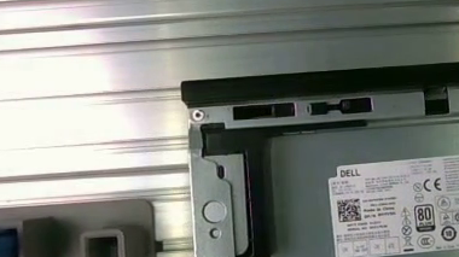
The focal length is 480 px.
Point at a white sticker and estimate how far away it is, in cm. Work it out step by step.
Position in the image: (419, 205)
Opposite edges: (411, 159), (420, 253)
Size in pixels = sqrt((420 - 411)^2 + (253 - 159)^2) = 94 px
Actual size: about 4.3 cm
Depth = focal length * actual size / size in pixels = 480 * 4.3 / 94 = 22.0 cm
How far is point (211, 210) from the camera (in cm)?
20.3
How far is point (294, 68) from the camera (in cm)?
37.9
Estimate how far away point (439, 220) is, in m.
0.217
